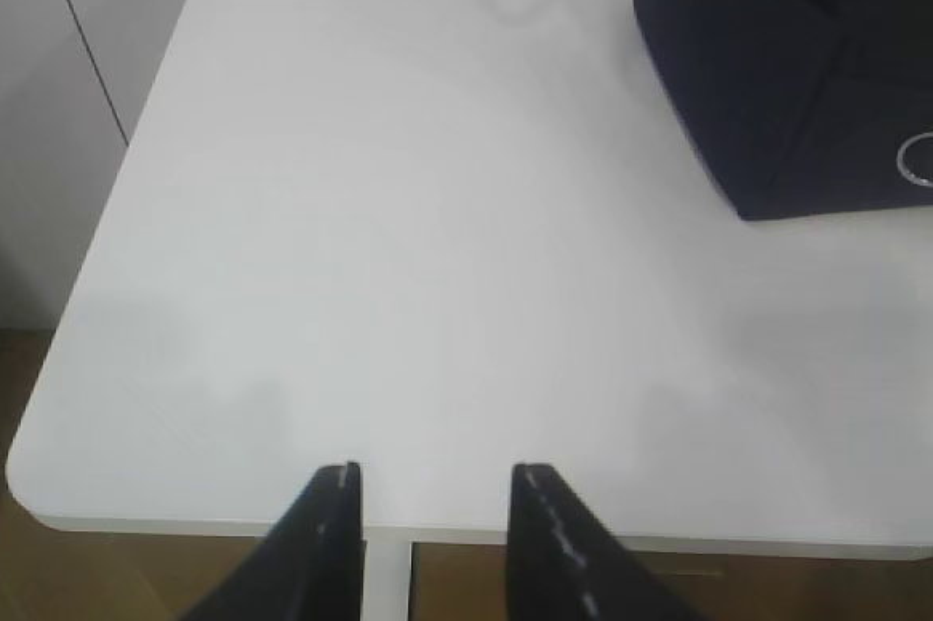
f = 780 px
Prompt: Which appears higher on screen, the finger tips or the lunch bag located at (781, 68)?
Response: the lunch bag located at (781, 68)

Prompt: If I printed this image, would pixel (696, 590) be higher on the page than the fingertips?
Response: no

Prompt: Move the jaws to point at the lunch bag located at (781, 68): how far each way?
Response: right 167 millimeters, then up 46 millimeters

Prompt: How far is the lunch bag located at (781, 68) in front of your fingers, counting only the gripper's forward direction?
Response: about 295 millimeters

